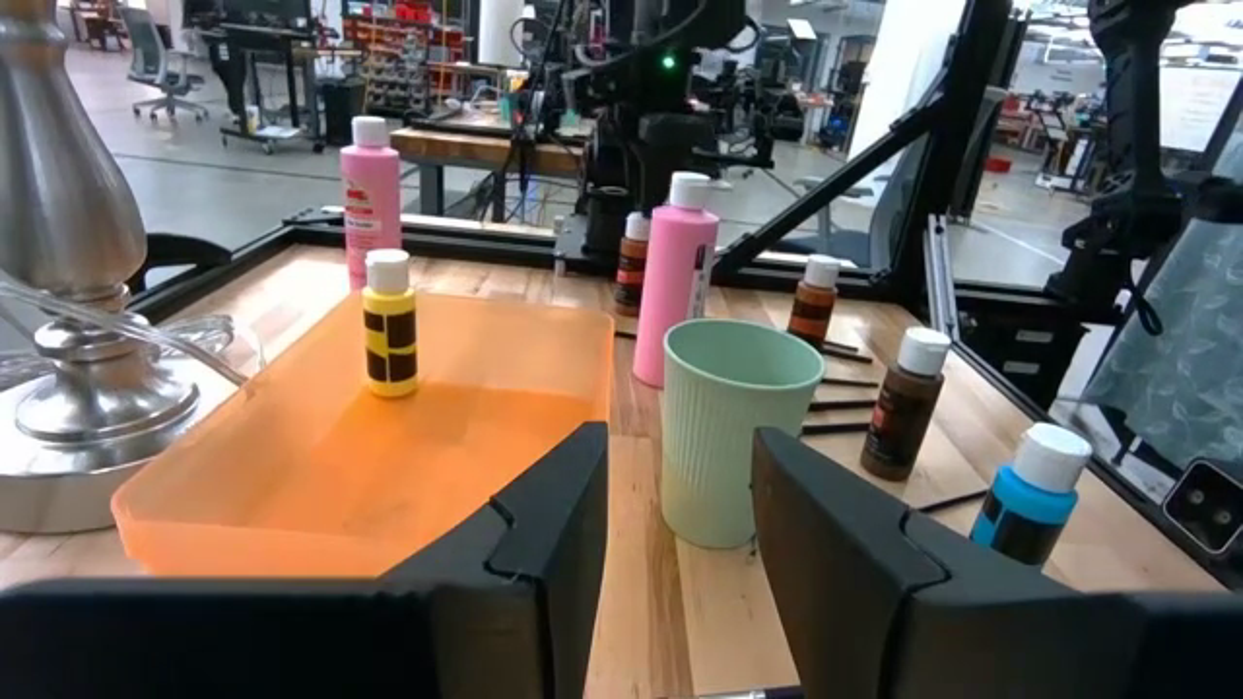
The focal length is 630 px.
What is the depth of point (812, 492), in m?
0.080
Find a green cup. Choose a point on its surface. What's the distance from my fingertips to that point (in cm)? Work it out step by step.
Where the fingertips would meet: pixel (683, 465), depth: about 11.0 cm
Green cup: pixel (739, 428), depth: about 31.6 cm
Forward = object depth - fingertip depth = 31.6 - 11.0 = 20.6 cm
Right of the fingertips: about 4.7 cm
Down from the fingertips: about 1.8 cm
Total distance = sqrt(forward^2 + right^2 + down^2) = sqrt(20.6^2 + 4.7^2 + 1.8^2) = 21.2 cm
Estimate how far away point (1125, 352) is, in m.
2.563
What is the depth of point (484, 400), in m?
0.490
